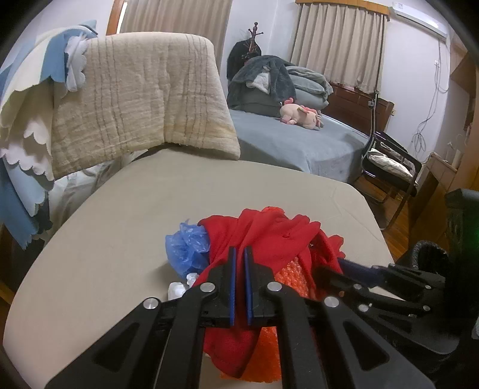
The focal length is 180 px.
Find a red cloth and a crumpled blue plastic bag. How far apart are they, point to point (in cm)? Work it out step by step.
Red cloth: pixel (263, 236), depth ≈ 14.4 cm
Crumpled blue plastic bag: pixel (189, 248), depth ≈ 13.7 cm
Difference across the image ≈ 6.0 cm
Depth difference = 14.4 − 13.7 = 0.7 cm
Distance = √(difference across the image² + depth difference²) = √(6.0² + 0.7²) = 6.0 cm
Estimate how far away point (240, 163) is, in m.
0.415
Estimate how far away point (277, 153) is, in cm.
68.4
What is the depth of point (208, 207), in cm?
28.4
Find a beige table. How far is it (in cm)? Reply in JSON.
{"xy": [120, 215], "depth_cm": 23.7}
